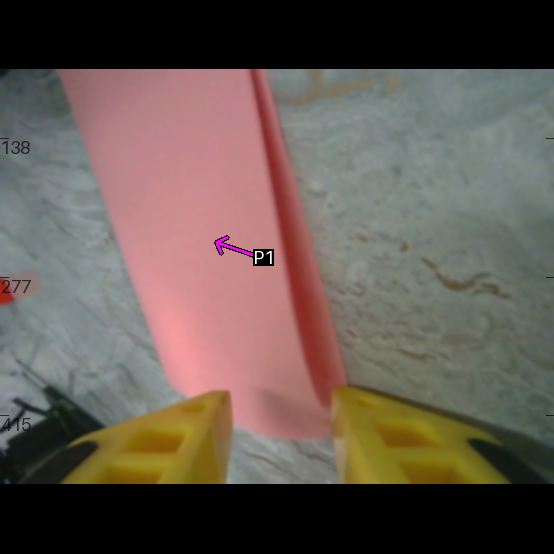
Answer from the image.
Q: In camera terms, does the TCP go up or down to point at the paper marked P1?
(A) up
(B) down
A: (A)
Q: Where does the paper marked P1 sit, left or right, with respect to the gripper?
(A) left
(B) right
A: (A)
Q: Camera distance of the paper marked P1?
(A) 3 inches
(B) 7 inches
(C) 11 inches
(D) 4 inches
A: (D)
